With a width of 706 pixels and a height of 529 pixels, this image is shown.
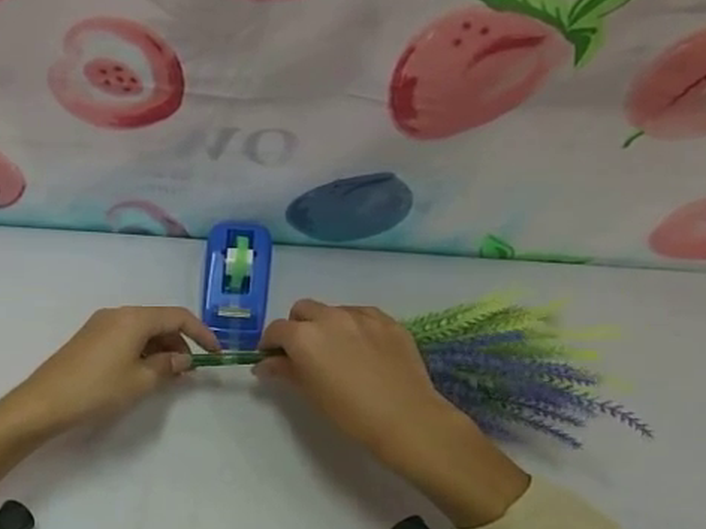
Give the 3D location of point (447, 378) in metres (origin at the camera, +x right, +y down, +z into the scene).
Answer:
(0.061, 0.085, 0.513)

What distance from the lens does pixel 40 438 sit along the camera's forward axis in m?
0.395

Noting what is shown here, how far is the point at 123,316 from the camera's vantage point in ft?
1.460

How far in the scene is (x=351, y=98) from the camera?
0.533 m

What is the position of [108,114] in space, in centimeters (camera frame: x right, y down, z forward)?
(-18.0, -12.7, 53.1)

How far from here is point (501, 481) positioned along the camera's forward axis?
1.367ft

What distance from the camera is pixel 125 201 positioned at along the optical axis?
0.629 metres

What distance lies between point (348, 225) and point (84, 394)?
31.8 cm

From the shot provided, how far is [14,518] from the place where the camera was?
412 mm

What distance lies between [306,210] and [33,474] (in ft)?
1.072

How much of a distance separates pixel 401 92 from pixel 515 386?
0.747ft

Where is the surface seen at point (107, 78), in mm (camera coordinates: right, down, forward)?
(-170, -148, 502)

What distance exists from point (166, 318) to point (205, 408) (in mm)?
101

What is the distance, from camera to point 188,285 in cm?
61.2

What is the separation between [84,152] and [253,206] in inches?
5.94

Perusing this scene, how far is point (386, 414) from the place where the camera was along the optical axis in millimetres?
421

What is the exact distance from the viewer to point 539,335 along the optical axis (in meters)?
0.565
